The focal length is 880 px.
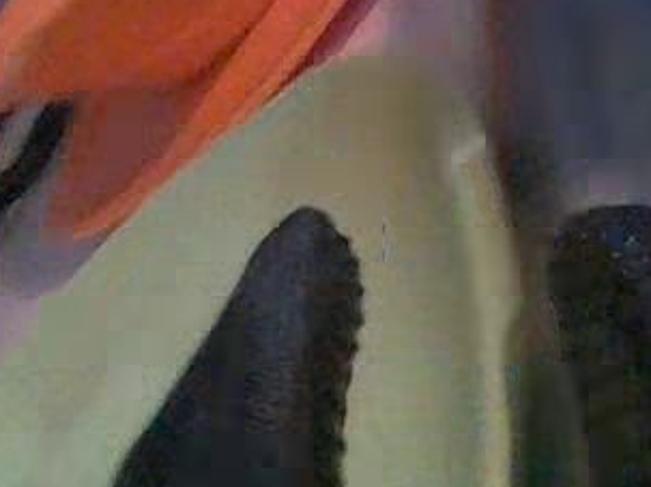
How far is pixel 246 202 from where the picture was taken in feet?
0.680

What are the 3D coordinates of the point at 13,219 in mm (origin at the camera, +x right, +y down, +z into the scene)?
(-149, -11, 425)

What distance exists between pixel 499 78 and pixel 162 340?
11.5 cm

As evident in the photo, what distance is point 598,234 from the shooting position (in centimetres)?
8.7

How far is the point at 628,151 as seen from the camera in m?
0.133

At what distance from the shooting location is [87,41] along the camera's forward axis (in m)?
0.246

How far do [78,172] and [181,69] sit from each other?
74 mm

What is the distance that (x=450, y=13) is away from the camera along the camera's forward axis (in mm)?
202

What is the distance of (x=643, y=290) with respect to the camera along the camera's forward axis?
7.6 centimetres

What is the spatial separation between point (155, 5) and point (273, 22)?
4.3 cm

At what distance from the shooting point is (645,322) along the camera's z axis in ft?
0.241

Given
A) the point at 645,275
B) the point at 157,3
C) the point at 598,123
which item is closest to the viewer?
the point at 645,275

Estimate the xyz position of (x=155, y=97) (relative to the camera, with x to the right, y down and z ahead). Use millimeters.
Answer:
(-60, -52, 310)

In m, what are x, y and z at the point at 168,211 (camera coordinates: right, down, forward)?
(-0.040, -0.008, 0.223)

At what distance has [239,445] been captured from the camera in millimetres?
66

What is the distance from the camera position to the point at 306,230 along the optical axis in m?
0.092

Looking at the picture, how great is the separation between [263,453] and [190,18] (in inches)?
8.49

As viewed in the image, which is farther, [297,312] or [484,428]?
[484,428]

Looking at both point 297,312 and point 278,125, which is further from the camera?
point 278,125

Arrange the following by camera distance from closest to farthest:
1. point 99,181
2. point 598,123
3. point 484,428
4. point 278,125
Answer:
point 484,428 < point 598,123 < point 278,125 < point 99,181

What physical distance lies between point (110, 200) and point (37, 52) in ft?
0.213
